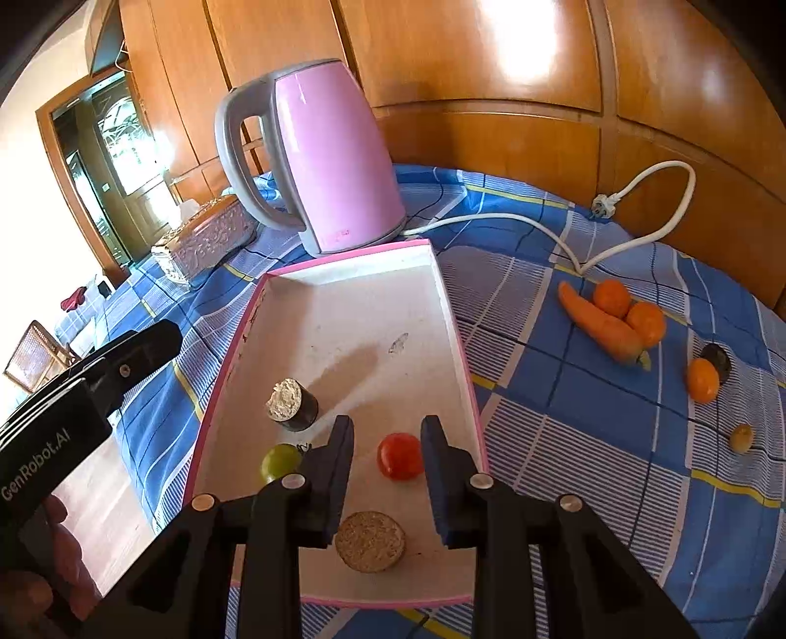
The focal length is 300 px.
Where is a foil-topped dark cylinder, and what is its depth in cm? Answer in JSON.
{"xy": [290, 403], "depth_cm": 19.3}
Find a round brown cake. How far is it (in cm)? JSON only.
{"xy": [371, 541], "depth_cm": 12.3}
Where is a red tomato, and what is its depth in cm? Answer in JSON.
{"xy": [401, 456], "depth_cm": 15.7}
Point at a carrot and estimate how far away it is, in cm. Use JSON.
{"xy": [600, 325], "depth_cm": 19.8}
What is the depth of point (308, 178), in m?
0.276
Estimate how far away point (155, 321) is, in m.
0.387
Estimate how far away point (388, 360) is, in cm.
23.2
